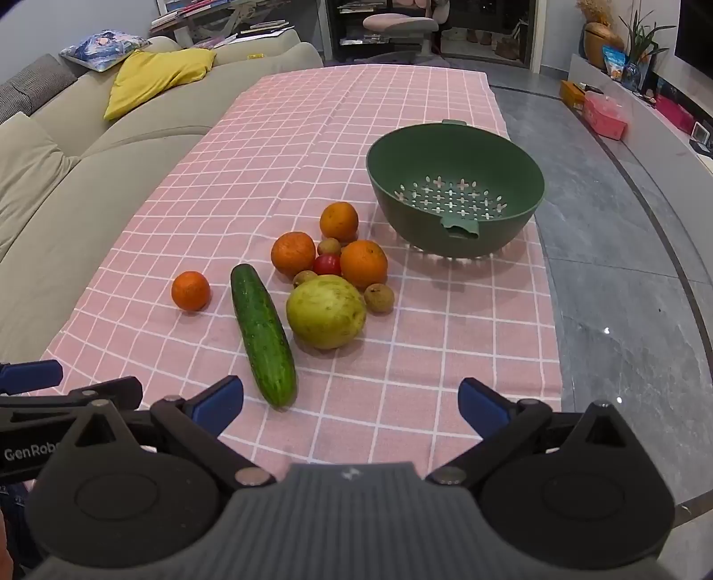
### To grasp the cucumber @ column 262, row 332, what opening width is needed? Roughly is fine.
About 37 mm.

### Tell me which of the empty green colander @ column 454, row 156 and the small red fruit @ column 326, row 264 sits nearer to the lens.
The small red fruit.

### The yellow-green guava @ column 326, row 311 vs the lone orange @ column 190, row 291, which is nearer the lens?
The yellow-green guava.

